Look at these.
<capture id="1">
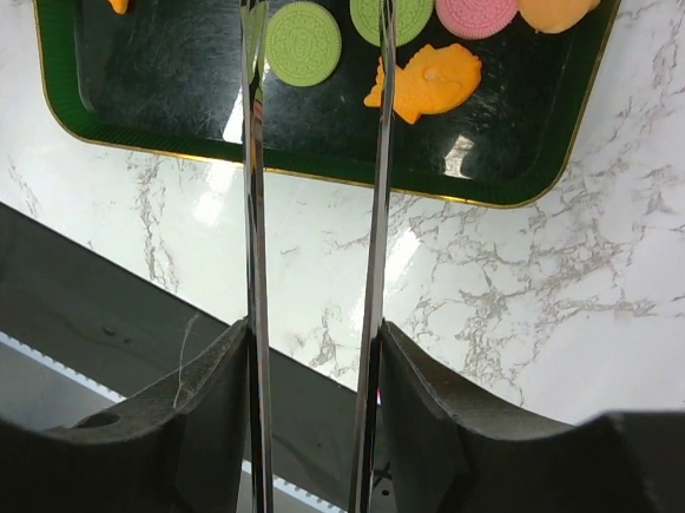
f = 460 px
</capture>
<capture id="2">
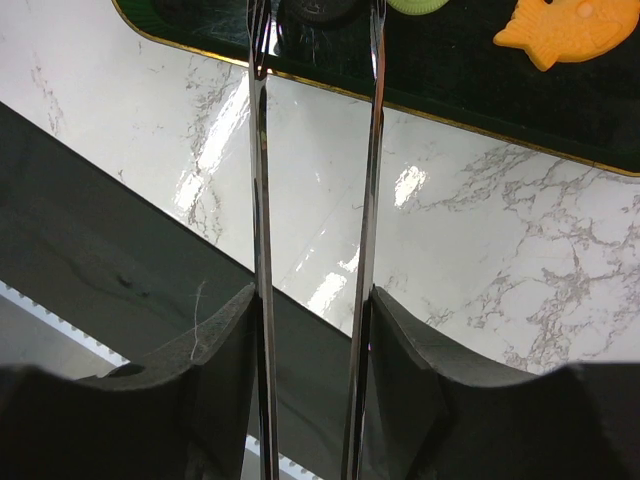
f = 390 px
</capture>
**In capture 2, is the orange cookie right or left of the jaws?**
right

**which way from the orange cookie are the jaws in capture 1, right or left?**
left

